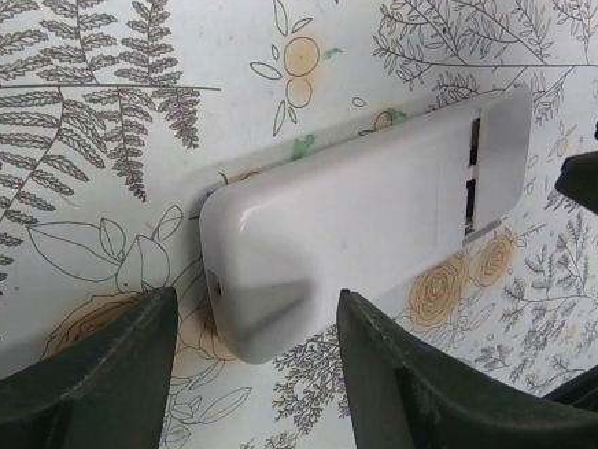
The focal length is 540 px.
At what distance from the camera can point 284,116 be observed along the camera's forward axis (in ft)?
0.510

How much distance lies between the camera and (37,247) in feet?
0.397

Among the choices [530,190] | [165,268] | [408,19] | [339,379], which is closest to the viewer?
[165,268]

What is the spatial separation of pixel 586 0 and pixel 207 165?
19.4 cm

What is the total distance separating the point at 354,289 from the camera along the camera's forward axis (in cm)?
17.0

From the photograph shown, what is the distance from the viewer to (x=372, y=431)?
4.09 inches

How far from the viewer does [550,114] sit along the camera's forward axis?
0.253 m

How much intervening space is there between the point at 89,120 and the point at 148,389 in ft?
0.202

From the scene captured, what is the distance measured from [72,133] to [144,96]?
0.77 inches

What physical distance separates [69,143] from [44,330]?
0.047 meters

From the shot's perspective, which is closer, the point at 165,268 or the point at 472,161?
the point at 165,268

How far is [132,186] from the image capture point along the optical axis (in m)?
0.132

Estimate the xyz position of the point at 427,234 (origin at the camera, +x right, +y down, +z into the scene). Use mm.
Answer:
(43, 3, 186)

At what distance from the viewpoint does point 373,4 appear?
0.164 metres

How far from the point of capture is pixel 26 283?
4.79 inches

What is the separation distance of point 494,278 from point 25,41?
23.0cm

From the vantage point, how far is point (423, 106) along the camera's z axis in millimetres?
194

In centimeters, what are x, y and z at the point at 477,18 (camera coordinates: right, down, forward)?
(6.4, -7.3, 19.8)

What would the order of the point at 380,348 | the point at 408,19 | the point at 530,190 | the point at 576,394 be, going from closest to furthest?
the point at 380,348
the point at 408,19
the point at 530,190
the point at 576,394

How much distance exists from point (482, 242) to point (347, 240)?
0.112 m

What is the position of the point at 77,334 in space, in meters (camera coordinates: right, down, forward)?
(-0.057, 0.028, 0.134)

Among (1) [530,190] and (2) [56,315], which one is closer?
(2) [56,315]

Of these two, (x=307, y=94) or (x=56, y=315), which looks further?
(x=307, y=94)
